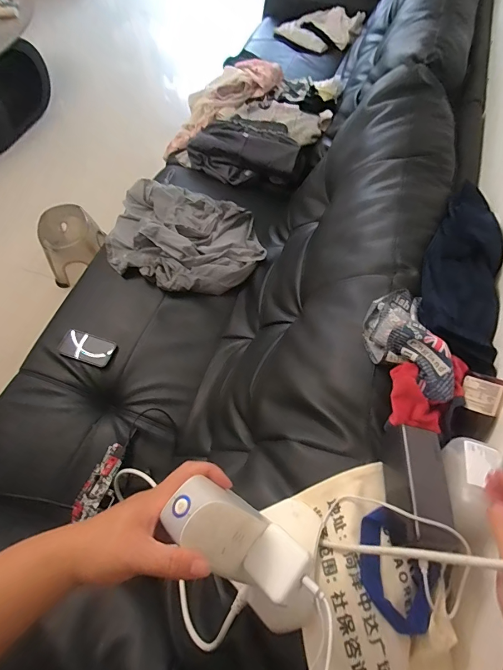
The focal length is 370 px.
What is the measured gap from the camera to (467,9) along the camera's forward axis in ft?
4.27

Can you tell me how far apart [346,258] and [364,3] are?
7.408ft

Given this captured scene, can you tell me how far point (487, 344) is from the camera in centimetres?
54.9

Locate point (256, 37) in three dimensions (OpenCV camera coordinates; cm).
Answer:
(2.9, -180.2, 224.4)

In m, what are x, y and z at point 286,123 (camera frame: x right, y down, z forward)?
(0.137, -0.834, 1.461)

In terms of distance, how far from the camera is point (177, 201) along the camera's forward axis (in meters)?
1.35

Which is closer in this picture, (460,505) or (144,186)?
(460,505)

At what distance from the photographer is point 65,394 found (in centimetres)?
104.6

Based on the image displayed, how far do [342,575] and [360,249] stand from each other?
55.0 centimetres

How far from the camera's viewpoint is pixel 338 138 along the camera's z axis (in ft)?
3.41

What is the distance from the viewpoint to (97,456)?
96.9 centimetres

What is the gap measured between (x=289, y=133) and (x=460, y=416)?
4.215 feet

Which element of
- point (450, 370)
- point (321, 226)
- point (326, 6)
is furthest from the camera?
point (326, 6)

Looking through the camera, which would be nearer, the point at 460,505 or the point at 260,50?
the point at 460,505

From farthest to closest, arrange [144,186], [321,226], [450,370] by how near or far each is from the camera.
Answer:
1. [144,186]
2. [321,226]
3. [450,370]

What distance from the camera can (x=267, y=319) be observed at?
3.331 feet

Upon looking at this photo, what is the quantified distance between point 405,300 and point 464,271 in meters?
0.12

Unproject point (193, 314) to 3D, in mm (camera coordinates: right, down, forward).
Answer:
(-178, -64, 1135)

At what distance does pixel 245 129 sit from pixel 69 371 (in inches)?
44.06

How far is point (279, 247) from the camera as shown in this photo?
48.15 inches

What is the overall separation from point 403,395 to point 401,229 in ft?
1.18

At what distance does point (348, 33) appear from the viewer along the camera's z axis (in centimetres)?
210.2

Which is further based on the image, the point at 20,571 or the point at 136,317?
the point at 136,317
